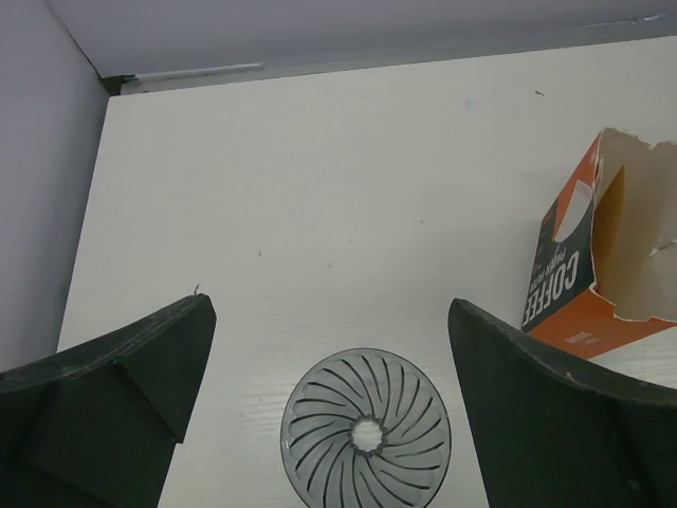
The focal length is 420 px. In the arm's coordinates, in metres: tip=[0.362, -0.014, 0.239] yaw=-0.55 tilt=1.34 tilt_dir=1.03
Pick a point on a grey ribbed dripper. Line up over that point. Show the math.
Grey ribbed dripper: at (367, 431)
Where the gripper would land: (350, 380)
Gap right in the picture ≈ 0.012 m
Gap up in the picture ≈ -0.030 m
Picture right, in the arm's axes = (cos(yaw), sin(yaw)) = (cos(-0.55), sin(-0.55)) = (0.853, -0.523)
Picture up, in the arm's axes = (-sin(yaw), cos(yaw)) = (0.523, 0.853)
Move = gap right × picture right + gap up × picture up = 0.012 × (0.853, -0.523) + (-0.030) × (0.523, 0.853) = (-0.005, -0.032) m
Target = tip + move = (0.362, -0.014) + (-0.005, -0.032) = (0.357, -0.046) m
Length of the move = √((-0.005)² + (-0.032)²) = 0.032 m
Lined up before the move (within 0.02 m)? 0.032 ≥ 0.02, so no
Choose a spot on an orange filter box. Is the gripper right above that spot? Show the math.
Orange filter box: at (579, 277)
Where the gripper would land: (350, 380)
Gap right in the picture ≈ 0.149 m
Gap up in the picture ≈ 0.054 m
Picture right, in the arm's axes = (cos(yaw), sin(yaw)) = (cos(-0.55), sin(-0.55)) = (0.853, -0.523)
Picture up, in the arm's axes = (-sin(yaw), cos(yaw)) = (0.523, 0.853)
Move = gap right × picture right + gap up × picture up = 0.149 × (0.853, -0.523) + 0.054 × (0.523, 0.853) = (0.155, -0.032) m
Target = tip + move = (0.362, -0.014) + (0.155, -0.032) = (0.517, -0.046) m
Length of the move = √(0.155² + (-0.032)²) = 0.158 m
Lined up (within 0.02 m)? 0.158 ≥ 0.02, so no
